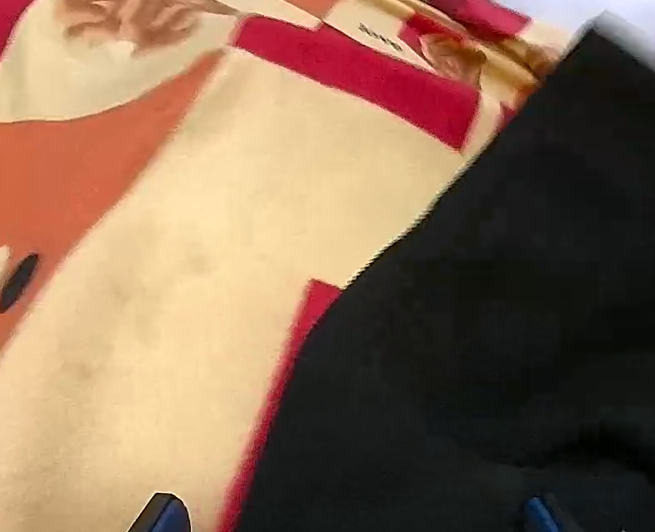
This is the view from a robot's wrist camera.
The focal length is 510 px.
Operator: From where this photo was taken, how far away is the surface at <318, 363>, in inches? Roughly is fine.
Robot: approx. 6 in
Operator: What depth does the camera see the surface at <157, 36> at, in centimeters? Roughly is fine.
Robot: approx. 32 cm
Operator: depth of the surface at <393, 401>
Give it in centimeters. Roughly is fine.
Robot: approx. 13 cm
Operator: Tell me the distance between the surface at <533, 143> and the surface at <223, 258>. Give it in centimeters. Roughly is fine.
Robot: approx. 11 cm
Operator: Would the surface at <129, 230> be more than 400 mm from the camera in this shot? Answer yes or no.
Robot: no
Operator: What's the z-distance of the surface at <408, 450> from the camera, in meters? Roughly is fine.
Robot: approx. 0.13 m
